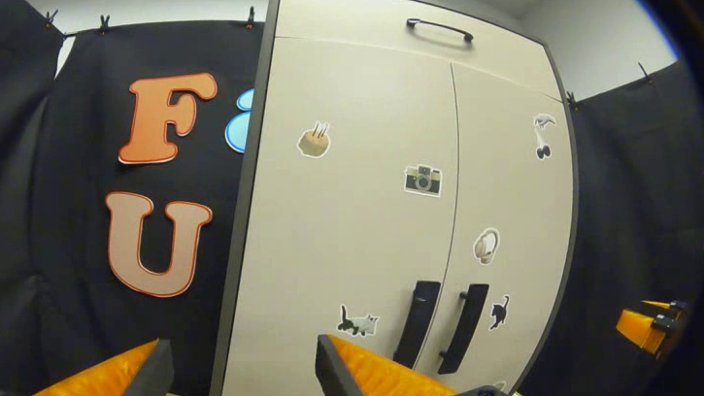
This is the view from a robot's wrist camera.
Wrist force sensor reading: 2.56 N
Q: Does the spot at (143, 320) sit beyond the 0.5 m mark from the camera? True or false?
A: true
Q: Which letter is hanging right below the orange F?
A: The letter U
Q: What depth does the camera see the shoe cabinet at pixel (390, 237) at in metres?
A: 0.389 m
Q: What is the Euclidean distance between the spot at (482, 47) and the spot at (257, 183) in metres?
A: 0.480 m
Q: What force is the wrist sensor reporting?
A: The wrist sensor is reporting 2.56 N.
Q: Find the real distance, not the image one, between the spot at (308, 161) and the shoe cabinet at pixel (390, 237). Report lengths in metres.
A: 0.149 m
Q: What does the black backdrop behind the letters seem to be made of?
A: It seems to be made of fabric.
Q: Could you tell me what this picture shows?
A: A pale cabinet with dark handles and small stickers stands in front of black curtains, with large letters on the left and orange gripper fingers at the edges.
